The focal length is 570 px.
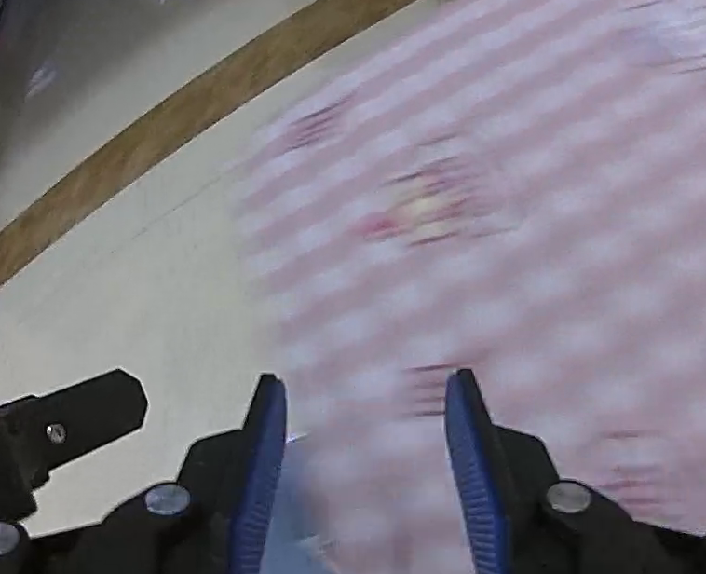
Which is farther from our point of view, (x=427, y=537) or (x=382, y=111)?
(x=382, y=111)

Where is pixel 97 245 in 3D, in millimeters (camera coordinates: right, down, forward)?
(-712, -107, 1485)

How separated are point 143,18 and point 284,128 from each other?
7.090 feet

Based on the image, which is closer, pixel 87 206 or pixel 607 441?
pixel 607 441

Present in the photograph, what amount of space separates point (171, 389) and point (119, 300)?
0.32 meters

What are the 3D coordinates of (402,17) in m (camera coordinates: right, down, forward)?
(0.131, -0.707, 1.390)

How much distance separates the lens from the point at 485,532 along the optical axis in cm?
8.2

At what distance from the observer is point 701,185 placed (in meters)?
0.19

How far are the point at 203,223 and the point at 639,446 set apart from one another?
4.183ft

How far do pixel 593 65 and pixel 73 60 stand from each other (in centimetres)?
251.4

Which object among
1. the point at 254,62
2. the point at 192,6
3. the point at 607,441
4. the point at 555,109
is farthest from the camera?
the point at 192,6

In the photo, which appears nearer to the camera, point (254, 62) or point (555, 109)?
point (555, 109)

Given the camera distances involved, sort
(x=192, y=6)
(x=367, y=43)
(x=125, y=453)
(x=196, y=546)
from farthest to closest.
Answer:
(x=192, y=6) → (x=367, y=43) → (x=125, y=453) → (x=196, y=546)

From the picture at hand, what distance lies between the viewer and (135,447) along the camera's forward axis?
3.770ft

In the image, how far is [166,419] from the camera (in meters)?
1.15

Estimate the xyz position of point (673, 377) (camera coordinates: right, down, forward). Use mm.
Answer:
(109, 33, 173)

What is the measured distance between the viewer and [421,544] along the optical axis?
0.604 ft

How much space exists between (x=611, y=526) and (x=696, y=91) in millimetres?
214

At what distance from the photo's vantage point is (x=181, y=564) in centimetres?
7.1

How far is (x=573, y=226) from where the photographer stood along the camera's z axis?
20.9cm

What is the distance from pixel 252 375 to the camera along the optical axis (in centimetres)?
110.6

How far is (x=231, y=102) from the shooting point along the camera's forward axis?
151.0 centimetres

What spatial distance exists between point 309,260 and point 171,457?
98.7cm
